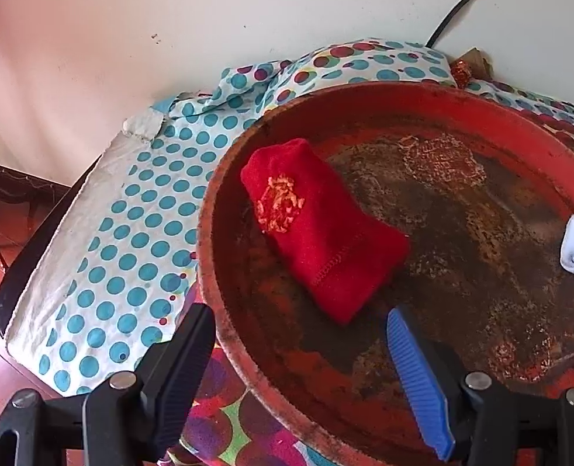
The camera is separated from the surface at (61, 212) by forty-six centimetres.
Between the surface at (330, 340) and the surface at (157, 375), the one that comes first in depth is the surface at (157, 375).
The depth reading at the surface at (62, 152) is eighty-eight centimetres.
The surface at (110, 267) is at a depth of forty centimetres.
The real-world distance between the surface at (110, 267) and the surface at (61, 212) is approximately fifteen centimetres.
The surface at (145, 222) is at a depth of forty-four centimetres.
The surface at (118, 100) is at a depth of sixty-six centimetres.
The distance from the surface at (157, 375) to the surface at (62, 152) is one hundred five centimetres.
